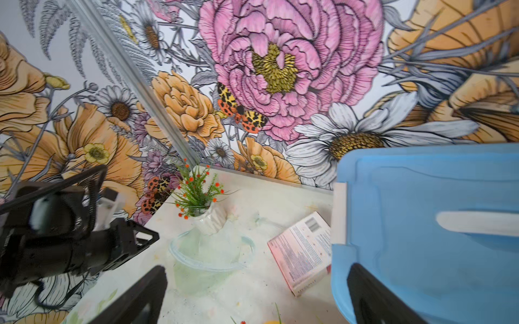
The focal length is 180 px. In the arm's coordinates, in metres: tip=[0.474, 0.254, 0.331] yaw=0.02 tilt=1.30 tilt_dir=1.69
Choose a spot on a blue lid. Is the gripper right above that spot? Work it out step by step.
Blue lid: pixel (451, 273)
Spot straight below the gripper: (299, 323)
Gap right in the image: about 0.149 m
Gap up in the image: about 0.028 m
Image right, in the arm's axes = (cos(yaw), sin(yaw)) = (cos(0.02), sin(0.02)) = (1.000, 0.020)
Image up, in the arm's axes = (-sin(yaw), cos(yaw)) = (-0.020, 1.000)
Move = gap right * image right + gap up * image up = 0.149 * (1.000, 0.020) + 0.028 * (-0.020, 1.000) = (0.148, 0.031) m
Target = tip + move = (0.474, 0.254) + (0.148, 0.031) = (0.622, 0.285) m
Distance to move = sqrt(0.148^2 + 0.031^2) = 0.151 m
Lined up (within 0.02 m)? 0.151 >= 0.02, so no
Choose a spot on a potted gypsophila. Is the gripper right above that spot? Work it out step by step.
Potted gypsophila: pixel (197, 191)
Spot straight below the gripper: (299, 323)
Gap right in the image: about -0.231 m
Gap up in the image: about 0.275 m
Image right, in the arm's axes = (cos(yaw), sin(yaw)) = (cos(0.02), sin(0.02)) = (1.000, 0.020)
Image up, in the arm's axes = (-sin(yaw), cos(yaw)) = (-0.020, 1.000)
Move = gap right * image right + gap up * image up = -0.231 * (1.000, 0.020) + 0.275 * (-0.020, 1.000) = (-0.237, 0.270) m
Target = tip + move = (0.474, 0.254) + (-0.237, 0.270) = (0.237, 0.524) m
Distance to move = sqrt((-0.237)^2 + 0.270^2) = 0.359 m
Lined up (within 0.02 m)? 0.359 >= 0.02, so no
